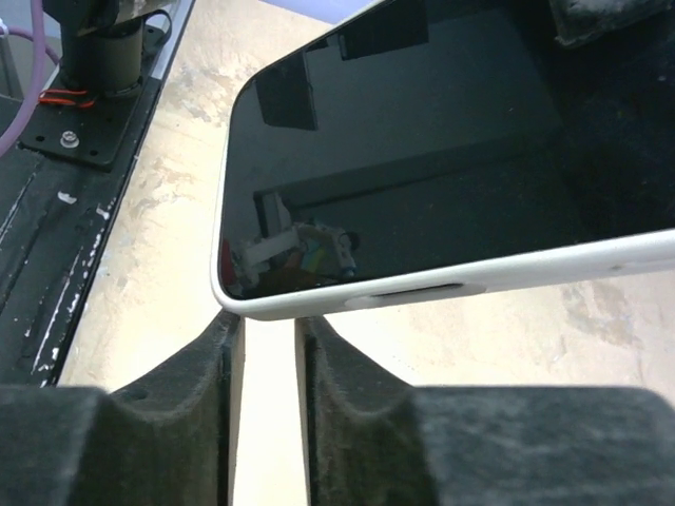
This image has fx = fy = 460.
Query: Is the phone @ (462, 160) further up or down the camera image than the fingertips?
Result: up
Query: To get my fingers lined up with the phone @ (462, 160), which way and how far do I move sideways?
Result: 3.6 centimetres right
